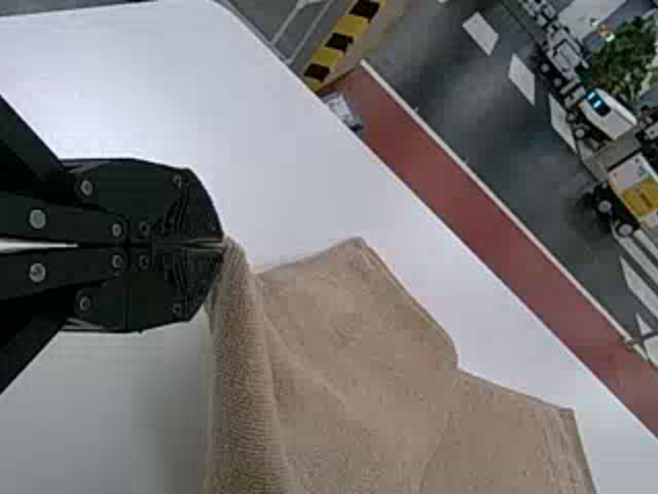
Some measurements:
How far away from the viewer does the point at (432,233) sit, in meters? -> Depth: 0.568 m.
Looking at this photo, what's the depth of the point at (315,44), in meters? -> I'd estimate 2.080 m.
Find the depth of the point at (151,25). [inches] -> 18.2 in, roughly.
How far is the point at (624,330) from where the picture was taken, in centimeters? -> 326.6 cm.
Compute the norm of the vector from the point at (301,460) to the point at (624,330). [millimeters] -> Approximately 3814 mm.
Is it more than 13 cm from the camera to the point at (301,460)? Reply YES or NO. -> YES
